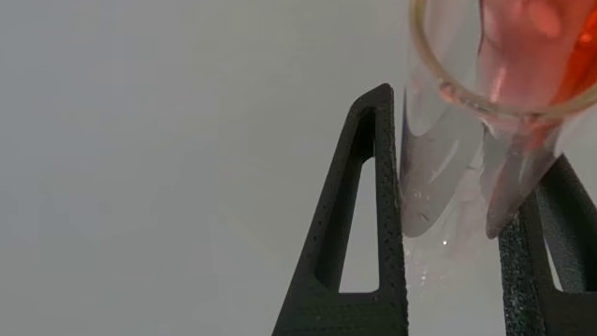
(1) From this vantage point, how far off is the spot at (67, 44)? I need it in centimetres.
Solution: 38.8 cm
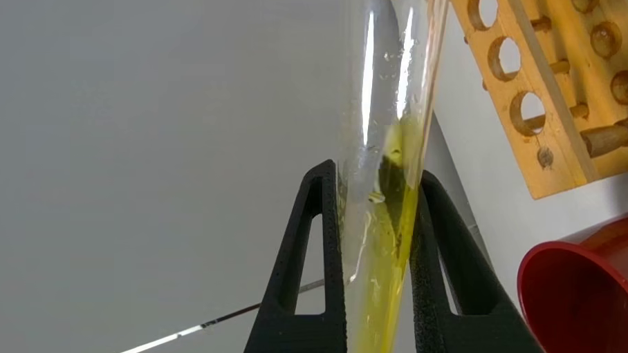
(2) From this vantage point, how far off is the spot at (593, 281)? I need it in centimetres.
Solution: 25.9 cm
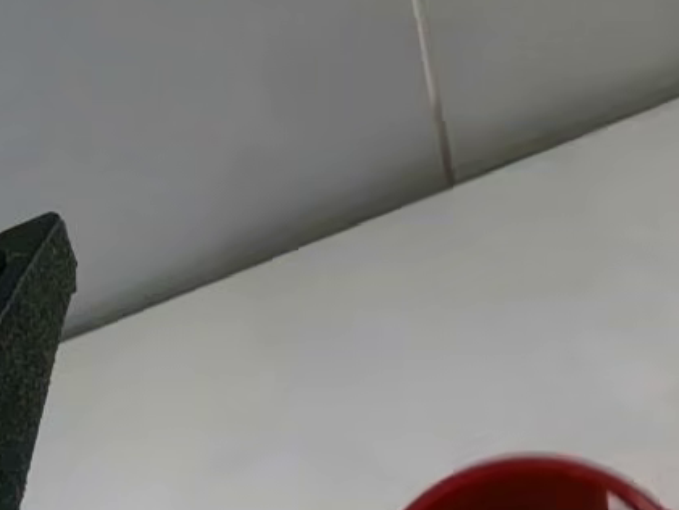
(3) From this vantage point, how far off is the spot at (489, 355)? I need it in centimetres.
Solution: 36.8 cm
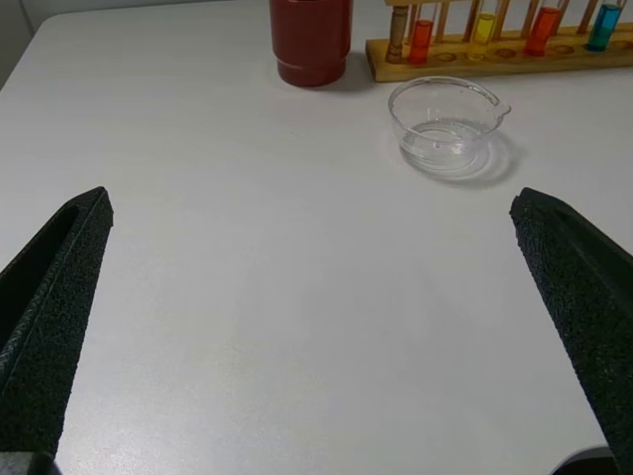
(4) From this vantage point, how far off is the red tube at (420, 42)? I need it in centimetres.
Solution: 50.0 cm
